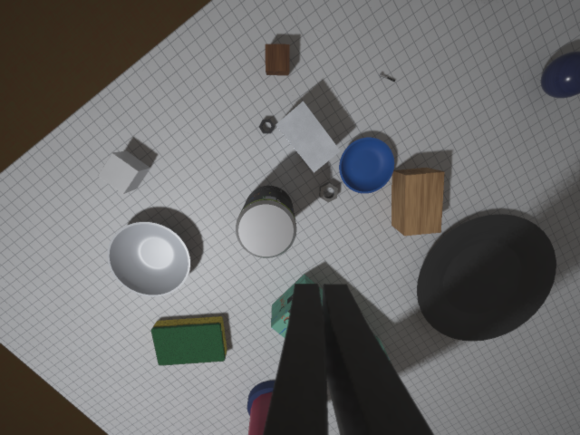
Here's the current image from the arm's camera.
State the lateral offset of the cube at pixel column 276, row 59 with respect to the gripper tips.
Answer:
Left by 3 centimeters.
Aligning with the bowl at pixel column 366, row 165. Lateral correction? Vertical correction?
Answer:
Right by 10 centimeters; up by 0 centimeters.
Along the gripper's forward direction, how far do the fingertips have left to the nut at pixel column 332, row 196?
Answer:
35 centimeters.
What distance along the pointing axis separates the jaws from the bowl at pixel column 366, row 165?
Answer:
36 centimeters.
